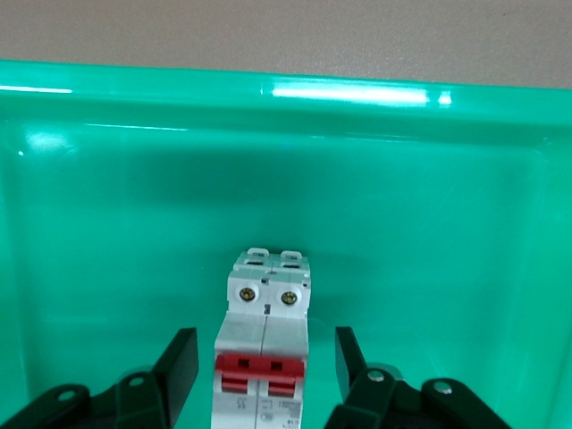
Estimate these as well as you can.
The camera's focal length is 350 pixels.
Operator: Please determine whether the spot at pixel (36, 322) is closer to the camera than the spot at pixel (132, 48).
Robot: nope
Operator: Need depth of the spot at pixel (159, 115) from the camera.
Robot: It's 165 millimeters away.
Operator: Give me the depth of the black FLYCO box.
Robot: The camera can't see the black FLYCO box from here.
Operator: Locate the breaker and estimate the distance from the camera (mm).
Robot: (265, 344), 133 millimeters
